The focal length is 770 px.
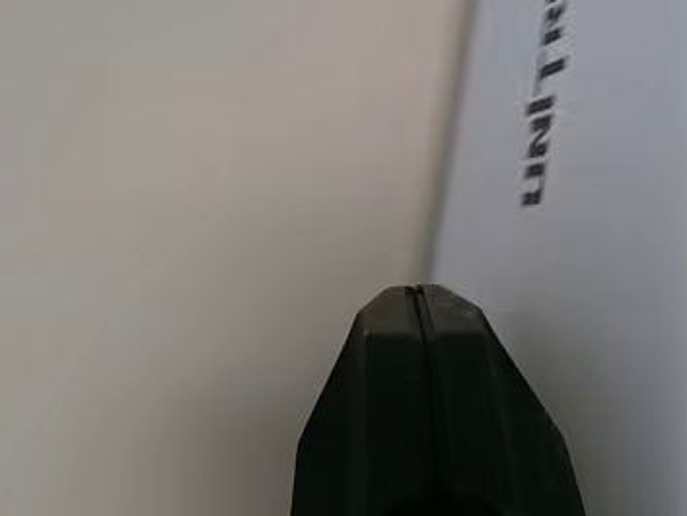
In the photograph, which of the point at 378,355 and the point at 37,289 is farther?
the point at 37,289

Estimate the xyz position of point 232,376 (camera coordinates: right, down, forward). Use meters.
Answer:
(-0.026, 0.028, 0.183)

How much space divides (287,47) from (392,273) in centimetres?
7.1

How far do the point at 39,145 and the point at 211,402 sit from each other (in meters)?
0.090

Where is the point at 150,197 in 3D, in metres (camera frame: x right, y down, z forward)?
(-0.050, -0.016, 0.202)

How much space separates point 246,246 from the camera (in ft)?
0.628

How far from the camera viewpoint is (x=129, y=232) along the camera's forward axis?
20.0cm

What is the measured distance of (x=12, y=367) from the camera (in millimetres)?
195

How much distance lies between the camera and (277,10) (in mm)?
212

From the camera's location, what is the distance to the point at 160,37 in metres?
0.217

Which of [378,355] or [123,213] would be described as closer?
[378,355]

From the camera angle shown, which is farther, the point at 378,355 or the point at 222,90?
the point at 222,90

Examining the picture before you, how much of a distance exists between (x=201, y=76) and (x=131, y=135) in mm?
25

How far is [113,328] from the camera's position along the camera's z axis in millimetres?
193

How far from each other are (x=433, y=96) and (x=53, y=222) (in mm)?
105

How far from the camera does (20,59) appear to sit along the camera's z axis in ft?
0.738

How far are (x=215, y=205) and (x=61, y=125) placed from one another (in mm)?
54

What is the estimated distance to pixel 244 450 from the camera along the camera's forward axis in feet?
0.581

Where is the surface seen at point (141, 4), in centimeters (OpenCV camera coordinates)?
(-5.8, -7.3, 22.2)

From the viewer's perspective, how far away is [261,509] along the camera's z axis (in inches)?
6.76
